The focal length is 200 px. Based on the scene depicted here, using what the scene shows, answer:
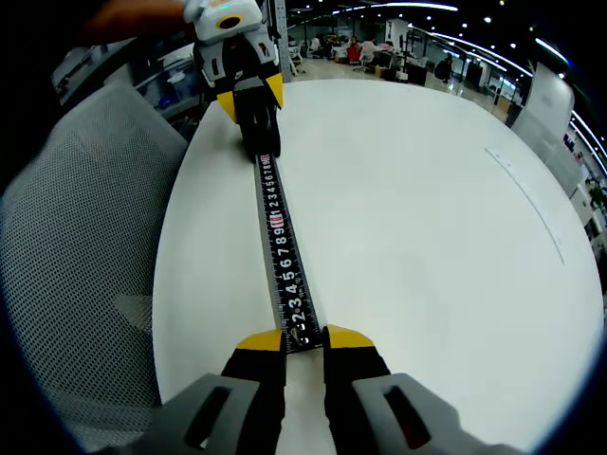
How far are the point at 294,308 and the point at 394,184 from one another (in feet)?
0.547

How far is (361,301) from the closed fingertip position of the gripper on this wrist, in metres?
0.040

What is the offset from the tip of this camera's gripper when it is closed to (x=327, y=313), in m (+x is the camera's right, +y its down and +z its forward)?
(0.011, -0.007, 0.007)

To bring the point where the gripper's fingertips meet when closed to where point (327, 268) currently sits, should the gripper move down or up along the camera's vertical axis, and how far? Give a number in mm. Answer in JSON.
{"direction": "up", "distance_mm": 36}

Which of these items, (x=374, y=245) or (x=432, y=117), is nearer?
(x=374, y=245)

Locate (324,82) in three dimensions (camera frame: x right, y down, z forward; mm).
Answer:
(53, -441, 456)

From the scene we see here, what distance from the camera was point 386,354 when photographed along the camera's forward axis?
0.369ft

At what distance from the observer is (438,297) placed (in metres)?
0.131

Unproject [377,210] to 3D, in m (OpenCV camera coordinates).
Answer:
(0.067, -0.023, 0.181)

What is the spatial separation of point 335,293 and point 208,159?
0.250 metres

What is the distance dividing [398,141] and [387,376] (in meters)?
0.297

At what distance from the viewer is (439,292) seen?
133mm

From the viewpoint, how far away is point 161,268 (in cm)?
15.7

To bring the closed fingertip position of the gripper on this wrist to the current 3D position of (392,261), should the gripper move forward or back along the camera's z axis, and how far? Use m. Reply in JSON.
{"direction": "forward", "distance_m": 0.027}

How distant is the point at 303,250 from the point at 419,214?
0.398 feet

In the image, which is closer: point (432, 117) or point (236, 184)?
point (236, 184)

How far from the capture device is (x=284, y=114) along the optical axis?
319mm

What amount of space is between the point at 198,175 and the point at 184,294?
6.39 inches

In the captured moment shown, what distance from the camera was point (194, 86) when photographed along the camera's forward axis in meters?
0.749

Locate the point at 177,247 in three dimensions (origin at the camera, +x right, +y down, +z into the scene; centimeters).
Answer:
(-12.8, 1.3, 16.9)

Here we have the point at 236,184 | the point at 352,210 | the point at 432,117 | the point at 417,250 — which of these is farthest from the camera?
the point at 432,117

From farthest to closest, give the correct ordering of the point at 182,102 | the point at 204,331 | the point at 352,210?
the point at 182,102, the point at 352,210, the point at 204,331

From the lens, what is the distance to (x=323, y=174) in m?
0.212

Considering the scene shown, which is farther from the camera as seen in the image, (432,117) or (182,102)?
(182,102)

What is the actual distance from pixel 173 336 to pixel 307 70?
4791 mm

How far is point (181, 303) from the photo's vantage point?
13.8 cm

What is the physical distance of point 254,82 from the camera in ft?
0.608
